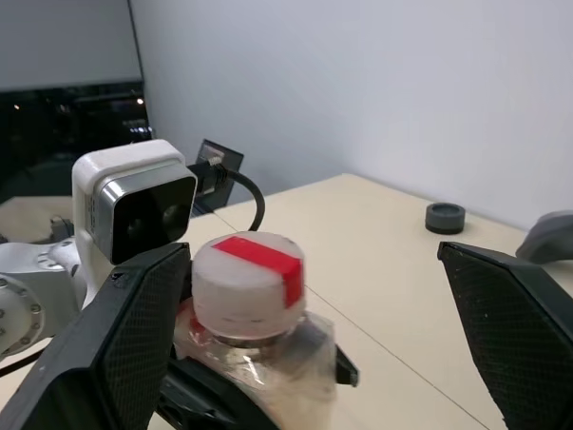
Of the surface at (x=219, y=355) and the surface at (x=462, y=266), which has the smaller depth?
[A] the surface at (x=462, y=266)
[B] the surface at (x=219, y=355)
[A]

Of the surface at (x=499, y=380) and the white cap at (x=246, y=283), which has the smaller depth?
[A] the surface at (x=499, y=380)
[B] the white cap at (x=246, y=283)
[A]

Of the surface at (x=54, y=249) and the surface at (x=480, y=260), which has the smaller depth?
[A] the surface at (x=480, y=260)
[B] the surface at (x=54, y=249)
[A]

